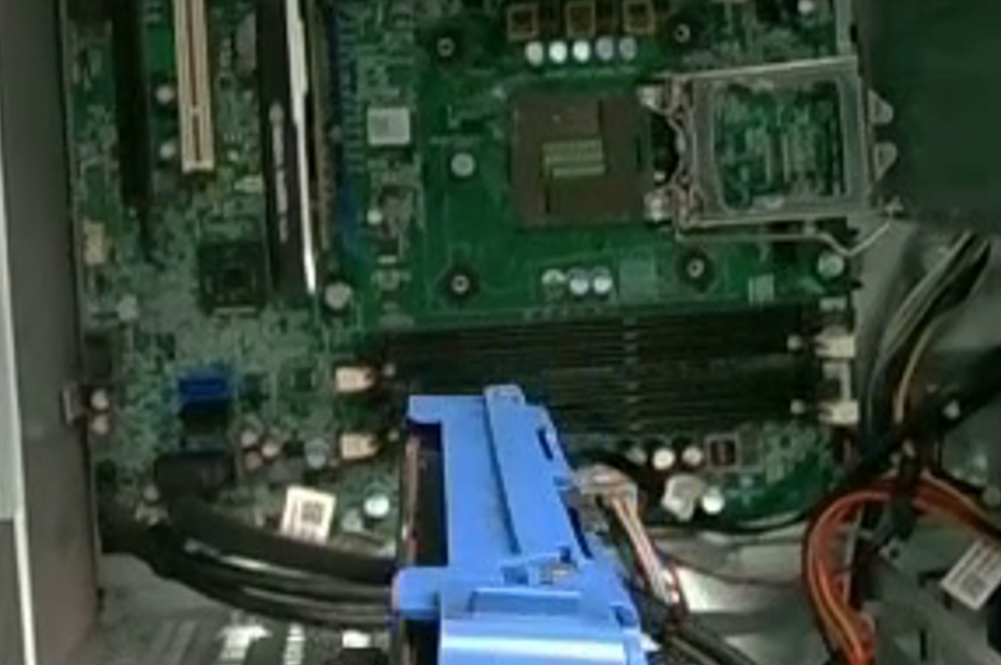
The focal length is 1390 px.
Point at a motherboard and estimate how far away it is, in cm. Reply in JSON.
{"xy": [446, 110], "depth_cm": 43.9}
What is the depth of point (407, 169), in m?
0.44
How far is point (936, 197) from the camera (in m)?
0.39
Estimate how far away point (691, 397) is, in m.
0.43
